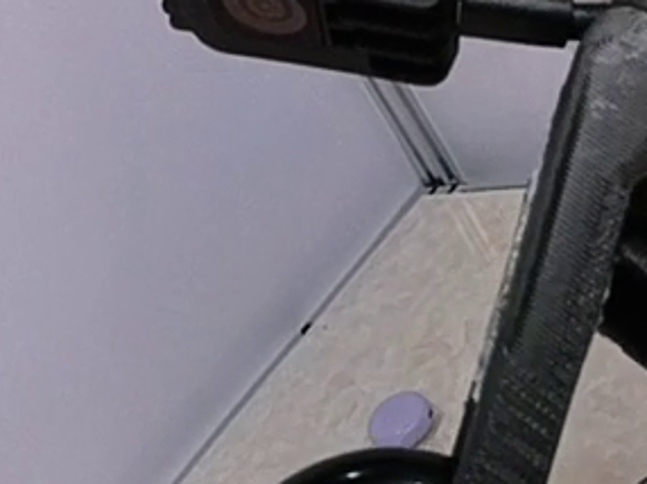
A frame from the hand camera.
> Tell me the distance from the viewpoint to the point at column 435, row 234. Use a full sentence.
The point at column 435, row 234 appears at a camera distance of 30.5 inches.
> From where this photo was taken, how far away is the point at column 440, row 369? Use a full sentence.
The point at column 440, row 369 lies at roughly 23.6 inches from the camera.
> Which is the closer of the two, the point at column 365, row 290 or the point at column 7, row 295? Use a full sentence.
Of the point at column 365, row 290 and the point at column 7, row 295, the shallower in depth is the point at column 7, row 295.
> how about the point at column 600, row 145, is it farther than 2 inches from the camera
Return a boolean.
True
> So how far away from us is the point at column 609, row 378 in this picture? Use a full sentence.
From where the picture was taken, the point at column 609, row 378 is about 19.2 inches away.
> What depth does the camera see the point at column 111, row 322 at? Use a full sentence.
From the viewpoint of this photo, the point at column 111, row 322 is 27.1 inches away.
